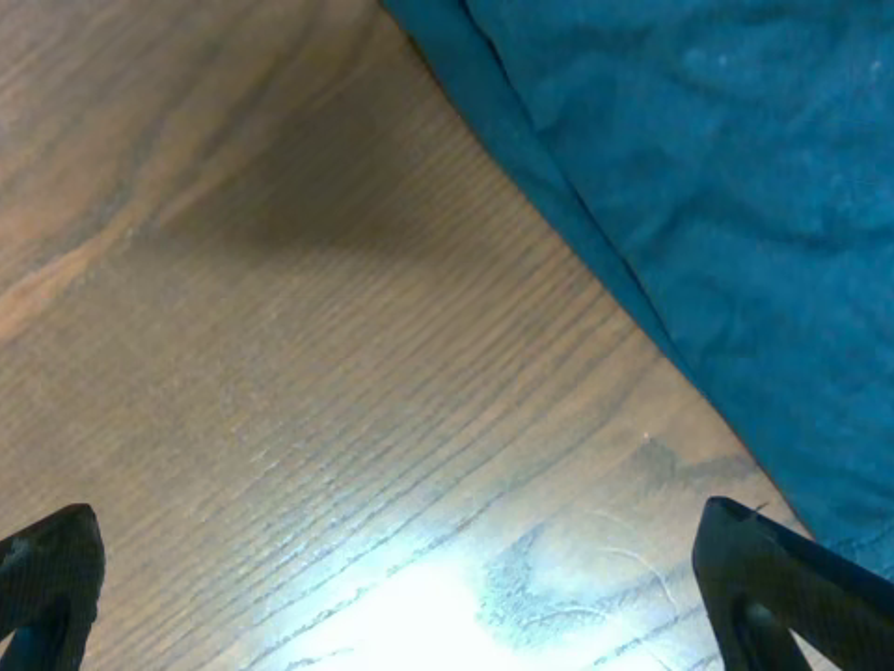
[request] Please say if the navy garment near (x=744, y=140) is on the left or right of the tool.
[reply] Right for the navy garment near (x=744, y=140).
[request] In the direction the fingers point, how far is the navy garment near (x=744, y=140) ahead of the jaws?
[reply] 16.8 centimeters.
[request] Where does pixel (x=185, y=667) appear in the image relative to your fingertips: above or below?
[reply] In the image, pixel (x=185, y=667) is below the fingertips.
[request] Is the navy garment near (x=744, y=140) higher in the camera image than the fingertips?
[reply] Yes.
